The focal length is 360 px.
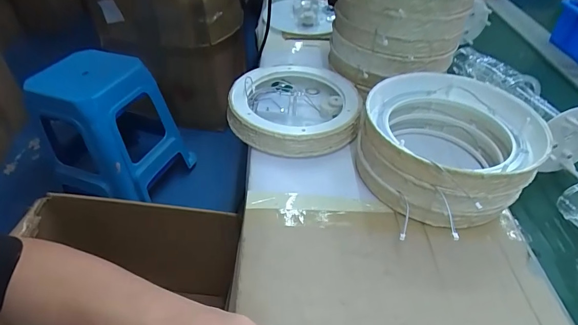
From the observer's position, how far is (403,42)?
0.514 m

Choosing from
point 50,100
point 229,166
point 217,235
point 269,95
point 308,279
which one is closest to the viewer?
point 308,279

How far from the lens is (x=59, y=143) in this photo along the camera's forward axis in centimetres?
145.5

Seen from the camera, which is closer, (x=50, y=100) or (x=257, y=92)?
(x=257, y=92)

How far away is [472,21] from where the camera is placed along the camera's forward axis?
2.553 ft

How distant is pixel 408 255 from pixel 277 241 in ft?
0.490

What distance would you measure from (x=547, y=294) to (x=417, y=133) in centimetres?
27.1

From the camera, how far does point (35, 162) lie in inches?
68.76

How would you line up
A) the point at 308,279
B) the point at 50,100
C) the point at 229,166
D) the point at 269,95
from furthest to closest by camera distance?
the point at 229,166 → the point at 50,100 → the point at 269,95 → the point at 308,279

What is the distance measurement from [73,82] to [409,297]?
1272 mm

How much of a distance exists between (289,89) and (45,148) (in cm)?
163.3

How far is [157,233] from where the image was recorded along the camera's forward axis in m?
0.905

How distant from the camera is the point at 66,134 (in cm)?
140.0

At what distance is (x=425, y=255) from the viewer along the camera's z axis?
40.6cm

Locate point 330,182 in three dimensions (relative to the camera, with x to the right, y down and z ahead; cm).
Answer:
(6.1, 2.9, 52.2)

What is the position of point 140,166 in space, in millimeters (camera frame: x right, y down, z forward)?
(-547, 14, 1323)

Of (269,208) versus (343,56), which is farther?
(343,56)

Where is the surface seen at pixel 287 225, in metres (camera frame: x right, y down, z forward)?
(-0.002, 0.077, 0.435)

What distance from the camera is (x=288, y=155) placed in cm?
51.4

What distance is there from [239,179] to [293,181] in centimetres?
107.6

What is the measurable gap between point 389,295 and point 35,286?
31.6 cm

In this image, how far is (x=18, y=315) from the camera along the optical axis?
28.1 centimetres

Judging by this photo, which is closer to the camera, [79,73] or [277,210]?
[277,210]
